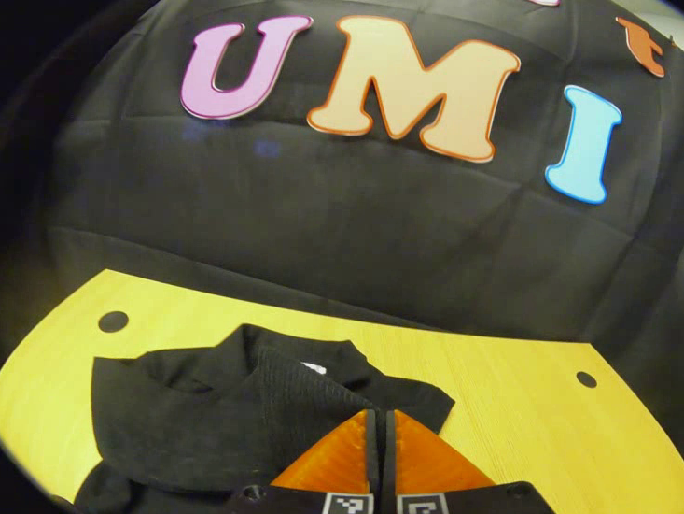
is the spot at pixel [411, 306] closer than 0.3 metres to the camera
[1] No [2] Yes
1
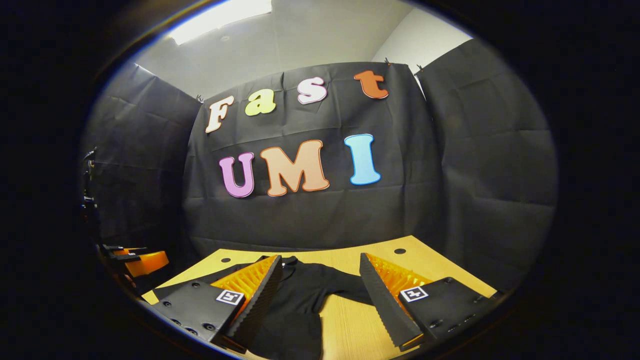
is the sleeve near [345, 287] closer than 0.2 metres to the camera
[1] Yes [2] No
2
